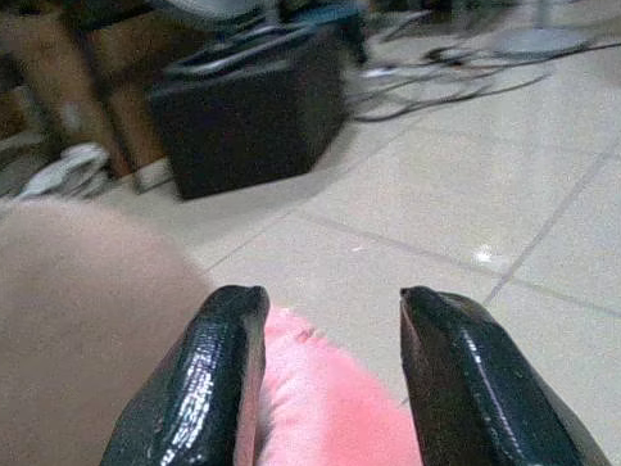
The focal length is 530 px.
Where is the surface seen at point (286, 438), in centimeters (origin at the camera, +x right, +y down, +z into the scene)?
(-1.6, 13.4, 33.6)

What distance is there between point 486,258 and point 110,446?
100.0 centimetres

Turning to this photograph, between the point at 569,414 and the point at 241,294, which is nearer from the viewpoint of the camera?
the point at 569,414

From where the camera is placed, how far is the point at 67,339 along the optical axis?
1.256 feet

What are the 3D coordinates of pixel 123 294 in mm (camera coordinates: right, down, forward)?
(-153, 51, 421)

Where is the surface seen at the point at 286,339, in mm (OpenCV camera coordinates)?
(-20, 88, 426)

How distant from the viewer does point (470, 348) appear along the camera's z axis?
0.232 feet

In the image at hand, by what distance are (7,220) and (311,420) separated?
39.6cm

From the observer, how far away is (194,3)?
123.5cm

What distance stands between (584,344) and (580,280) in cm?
14.6

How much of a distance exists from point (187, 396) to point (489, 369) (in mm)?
38

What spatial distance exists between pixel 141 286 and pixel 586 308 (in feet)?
2.428

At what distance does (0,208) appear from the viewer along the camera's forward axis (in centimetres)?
58.8

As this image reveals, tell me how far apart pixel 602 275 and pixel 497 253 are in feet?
0.580

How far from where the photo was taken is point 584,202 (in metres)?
1.089

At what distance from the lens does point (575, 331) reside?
83.5cm

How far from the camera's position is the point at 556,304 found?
2.900 feet

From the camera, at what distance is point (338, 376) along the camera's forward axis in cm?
40.8

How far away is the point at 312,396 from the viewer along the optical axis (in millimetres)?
374
